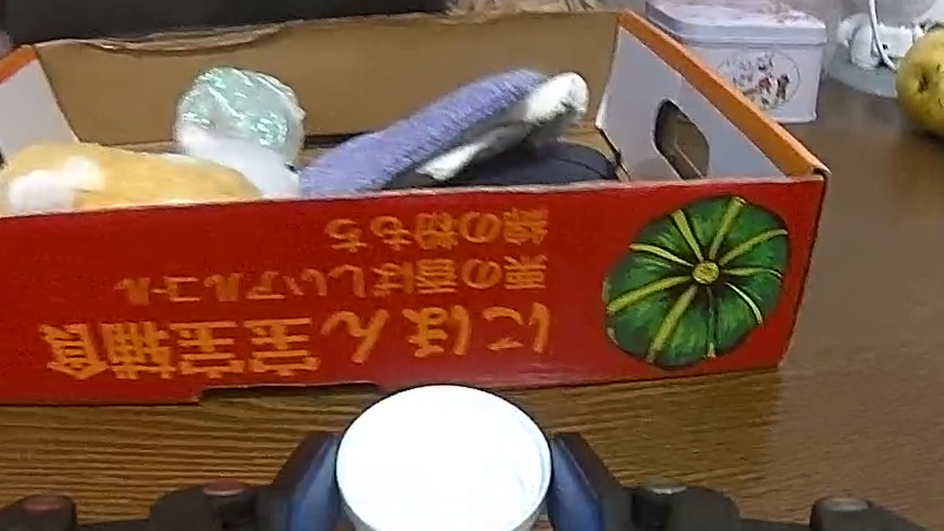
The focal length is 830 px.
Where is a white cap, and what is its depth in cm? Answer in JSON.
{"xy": [444, 484], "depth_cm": 13.1}
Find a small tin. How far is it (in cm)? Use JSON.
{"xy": [743, 53], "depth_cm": 46.0}
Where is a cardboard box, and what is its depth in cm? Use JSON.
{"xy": [316, 308], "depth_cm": 23.3}
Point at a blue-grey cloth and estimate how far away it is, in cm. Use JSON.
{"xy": [439, 144], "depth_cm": 25.3}
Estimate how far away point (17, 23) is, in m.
0.44
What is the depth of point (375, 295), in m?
0.23
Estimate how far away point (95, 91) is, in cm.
42.1
